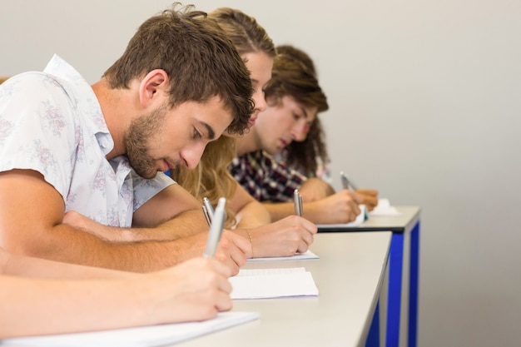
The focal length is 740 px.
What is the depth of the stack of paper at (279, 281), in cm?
116.7
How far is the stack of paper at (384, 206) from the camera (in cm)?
287.5
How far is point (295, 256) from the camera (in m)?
1.578
